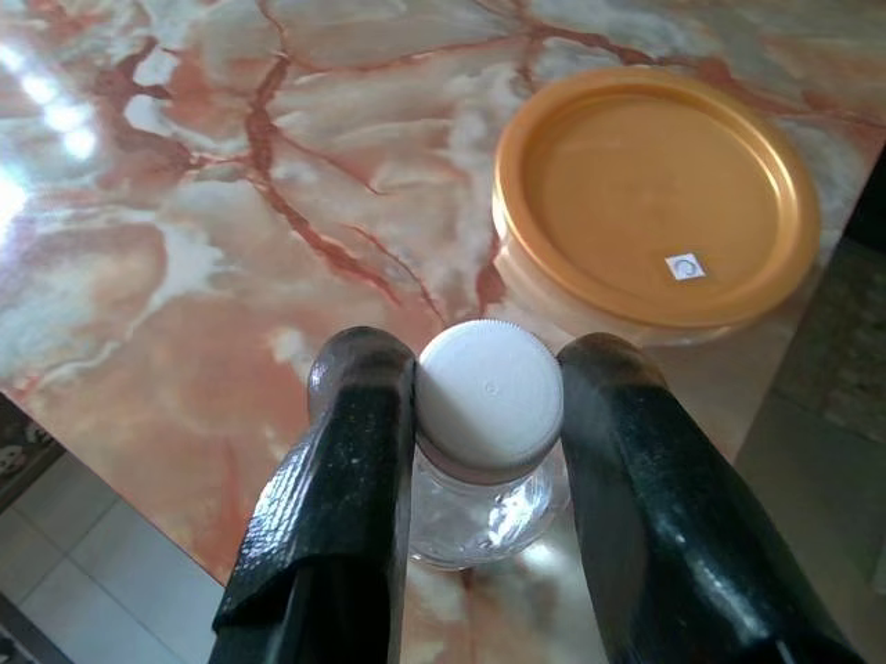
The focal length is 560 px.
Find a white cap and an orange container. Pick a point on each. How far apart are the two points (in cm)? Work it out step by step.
White cap: pixel (487, 379), depth ≈ 9.6 cm
Orange container: pixel (656, 210), depth ≈ 22.1 cm
Difference across the image ≈ 9.4 cm
Depth difference = 22.1 - 9.6 = 12.5 cm
Distance = sqrt(difference across the image^2 + depth difference^2) = sqrt(9.4^2 + 12.5^2) = 15.6 cm
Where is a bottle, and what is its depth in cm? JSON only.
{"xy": [490, 484], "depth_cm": 10.0}
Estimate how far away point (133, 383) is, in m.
0.232
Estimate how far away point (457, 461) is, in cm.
9.2
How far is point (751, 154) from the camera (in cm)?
23.6
